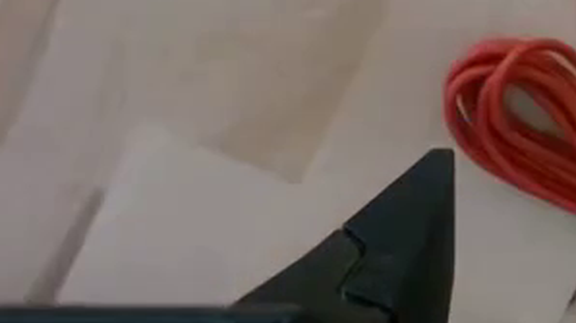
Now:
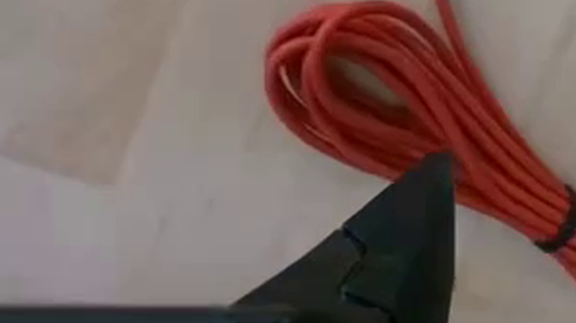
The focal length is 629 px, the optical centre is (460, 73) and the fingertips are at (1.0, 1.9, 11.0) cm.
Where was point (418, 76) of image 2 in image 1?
[575, 107]
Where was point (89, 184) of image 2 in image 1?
[283, 178]
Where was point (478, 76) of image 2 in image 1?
out of view
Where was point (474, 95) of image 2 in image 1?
out of view
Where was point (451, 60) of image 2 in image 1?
out of view
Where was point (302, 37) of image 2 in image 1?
[482, 68]
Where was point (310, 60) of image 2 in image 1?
[490, 86]
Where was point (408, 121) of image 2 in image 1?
[563, 147]
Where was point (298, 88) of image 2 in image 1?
[472, 111]
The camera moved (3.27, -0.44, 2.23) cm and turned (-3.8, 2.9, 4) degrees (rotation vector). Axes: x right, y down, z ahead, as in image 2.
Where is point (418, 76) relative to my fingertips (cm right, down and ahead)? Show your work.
Same point in image 1: (575, 107)
Lens distortion: small
Corrected for the turn = (575, 107) rotated by (3.8, -2.9, -4) degrees = (543, 58)
Shift in x = 543 - 418 = 125 px
Pixels from centre = 543 - 460 = 83 px
Depth = (focal length * move right - pixels from centre * move ahead) / shift = (629 * 3.27 - 83 * 2.23) / 125 = (2056.83 - 185.09) / 125 = 1871.74 / 125 = 15.0 cm
Right of the camera = (x - centre x) * depth / focal length = (418 - 460) * 15.0 / 629 = -1.0 cm
Down from the camera = (y - centre y) * depth / focal length = (76 - 73) * 15.0 / 629 = 0.1 cm
Offset = (right, down, depth) - fingertips = (-1.0, 0.1, 15.0) - (1.0, 1.9, 11.0) = (-2.0, -1.8, 4.0) cm
Between the fingers? no
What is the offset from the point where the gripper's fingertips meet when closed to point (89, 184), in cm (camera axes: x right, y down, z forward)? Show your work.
Same point in image 1: (283, 178)
Lens distortion: small
Corrected for the turn = (283, 178) rotated by (3.8, -2.9, -4) degrees = (256, 150)
Shift in x = 256 - 89 = 167 px
Pixels from centre = 256 - 460 = -204 px
Depth = (focal length * move right - pixels from centre * move ahead) / shift = (629 * 3.27 - (-204) * 2.23) / 167 = (2056.83 - (-454.92)) / 167 = 2511.75 / 167 = 15.0 cm
Right of the camera = (x - centre x) * depth / focal length = (89 - 460) * 15.0 / 629 = -8.8 cm
Down from the camera = (y - centre y) * depth / focal length = (184 - 73) * 15.0 / 629 = 2.6 cm
Offset = (right, down, depth) - fingertips = (-8.8, 2.6, 15.0) - (1.0, 1.9, 11.0) = (-9.8, 0.7, 4.0) cm
Between the fingers? no
